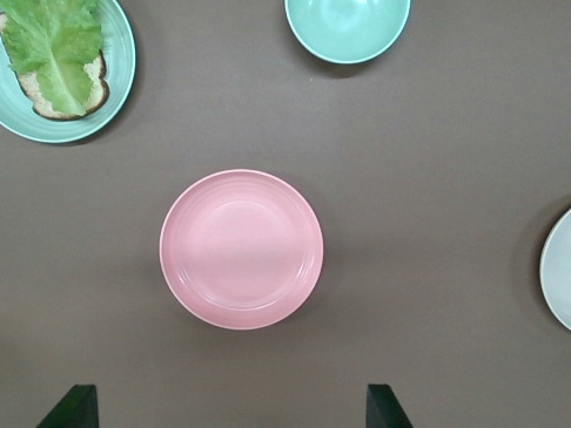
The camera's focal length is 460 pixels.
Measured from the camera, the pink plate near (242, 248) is 57.2 cm away.
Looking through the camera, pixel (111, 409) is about 59.3 cm away.
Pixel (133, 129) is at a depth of 55.2 cm.
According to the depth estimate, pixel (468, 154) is 57.4 cm from the camera.
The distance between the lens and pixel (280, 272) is 57.7 cm.
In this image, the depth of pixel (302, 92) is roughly 55.6 cm.
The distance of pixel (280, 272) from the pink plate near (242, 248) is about 5.7 cm.
